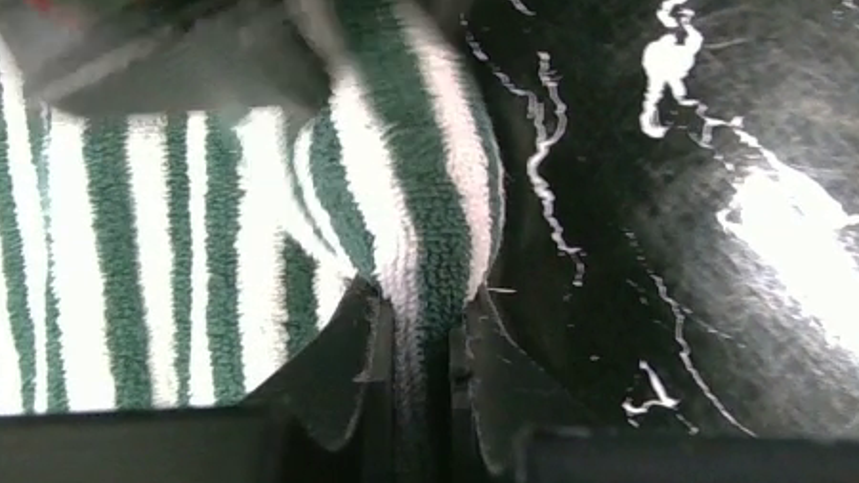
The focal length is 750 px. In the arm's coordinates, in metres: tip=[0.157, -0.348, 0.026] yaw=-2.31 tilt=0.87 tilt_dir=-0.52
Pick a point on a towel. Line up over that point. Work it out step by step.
Towel: pixel (29, 260)
Going straight down, the gripper lands at: (428, 298)
Gap right in the picture ~ -0.103 m
Gap up in the picture ~ 0.003 m
Picture right, in the arm's axes = (cos(yaw), sin(yaw)) = (cos(-2.31), sin(-2.31)) = (-0.674, -0.739)
Picture up, in the arm's axes = (-sin(yaw), cos(yaw)) = (0.739, -0.674)
Move = gap right * picture right + gap up * picture up = -0.103 * (-0.674, -0.739) + 0.003 * (0.739, -0.674) = (0.072, 0.074) m
Goal = tip + move = (0.157, -0.348) + (0.072, 0.074) = (0.229, -0.274) m
Distance to move = sqrt(0.072**2 + 0.074**2) = 0.103 m
Lined up before the move (within 0.02 m)? 0.103 >= 0.02, so no
